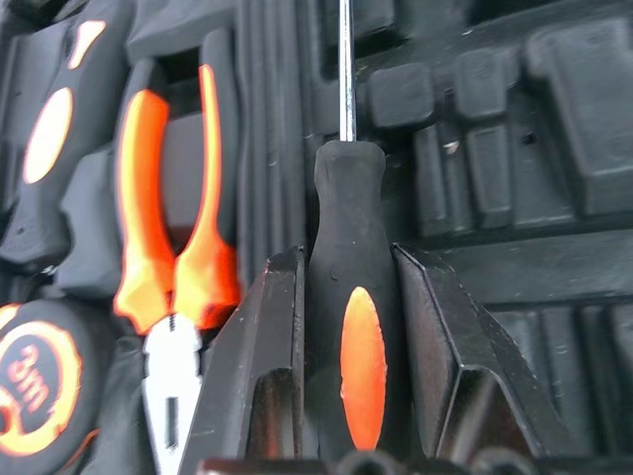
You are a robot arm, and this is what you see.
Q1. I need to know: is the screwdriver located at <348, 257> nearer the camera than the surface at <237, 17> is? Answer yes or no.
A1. Yes.

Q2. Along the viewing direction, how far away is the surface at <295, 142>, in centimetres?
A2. 11.1 centimetres.

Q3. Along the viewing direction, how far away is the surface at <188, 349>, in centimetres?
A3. 11.3 centimetres.

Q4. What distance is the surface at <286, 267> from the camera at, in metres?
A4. 0.083 metres.

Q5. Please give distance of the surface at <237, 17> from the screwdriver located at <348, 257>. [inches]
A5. 3.8 inches.

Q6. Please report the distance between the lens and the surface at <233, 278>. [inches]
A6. 4.5 inches.

